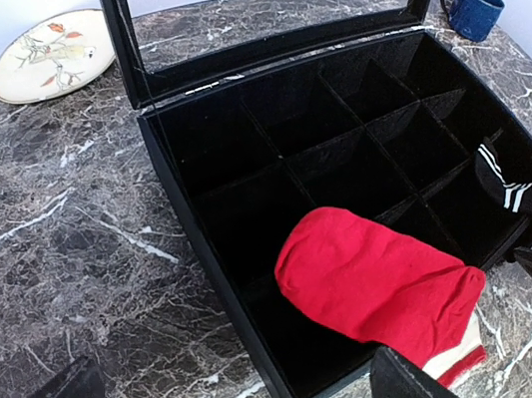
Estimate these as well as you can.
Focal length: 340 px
Right now, the fabric at pixel x=361, y=278 is 15.1 cm from the gripper tips.
In the tool frame, the up-or-down offset from the tool line to the black case at pixel x=370, y=128 is 2.5 cm up.
Distance from the claw tips to the black sock at pixel x=521, y=196 is estimated at 31.0 cm.
The black case at pixel x=370, y=128 lies to the gripper's right.
